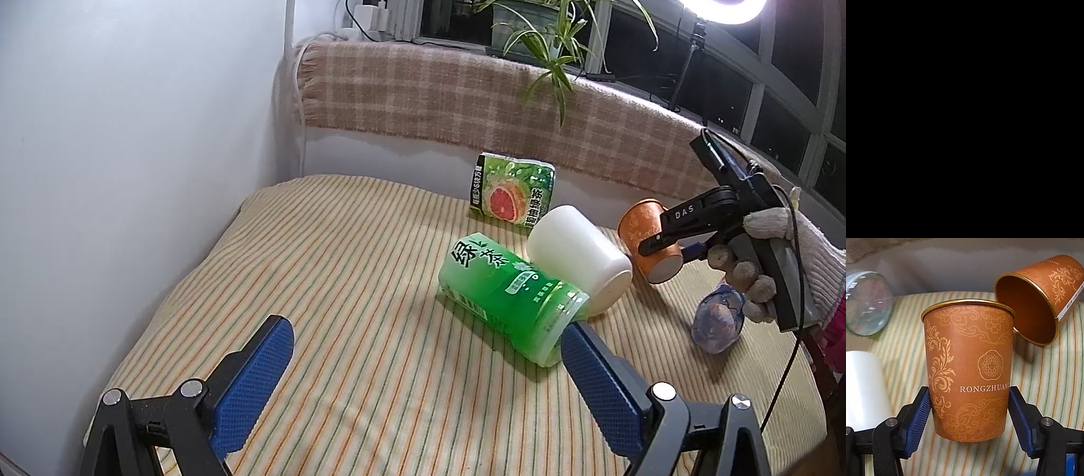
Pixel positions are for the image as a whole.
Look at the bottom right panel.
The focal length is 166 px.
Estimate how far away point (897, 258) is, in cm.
20.1
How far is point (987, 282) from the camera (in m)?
0.228
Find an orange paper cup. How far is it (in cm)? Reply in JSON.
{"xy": [970, 373], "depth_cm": 9.0}
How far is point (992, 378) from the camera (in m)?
0.093
